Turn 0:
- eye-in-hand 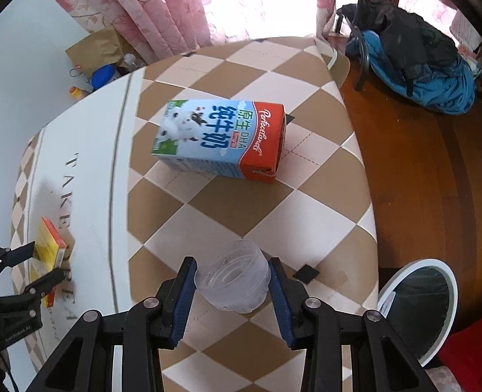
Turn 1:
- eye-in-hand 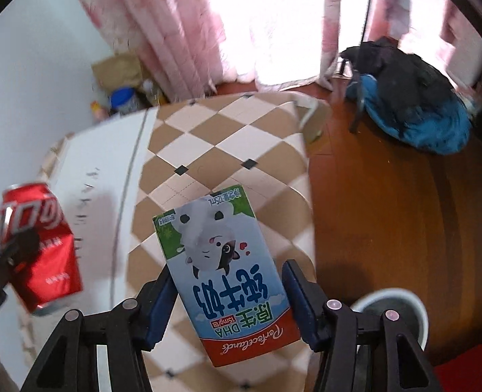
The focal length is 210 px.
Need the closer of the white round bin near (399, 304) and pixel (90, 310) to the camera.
Pixel (90, 310)
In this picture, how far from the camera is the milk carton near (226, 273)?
~89 mm
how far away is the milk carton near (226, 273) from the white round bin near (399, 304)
~433 mm
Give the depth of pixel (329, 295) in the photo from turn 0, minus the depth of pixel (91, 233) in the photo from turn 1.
-106 mm
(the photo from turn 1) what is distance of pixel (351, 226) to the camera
~581 mm
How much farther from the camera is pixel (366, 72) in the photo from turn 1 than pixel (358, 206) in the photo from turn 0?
469 mm
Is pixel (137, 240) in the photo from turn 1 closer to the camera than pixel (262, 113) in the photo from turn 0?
No
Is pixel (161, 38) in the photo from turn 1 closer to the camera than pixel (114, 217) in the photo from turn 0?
No
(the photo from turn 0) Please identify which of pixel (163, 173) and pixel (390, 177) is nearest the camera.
Pixel (163, 173)
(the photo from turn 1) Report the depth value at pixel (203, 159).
~238 mm
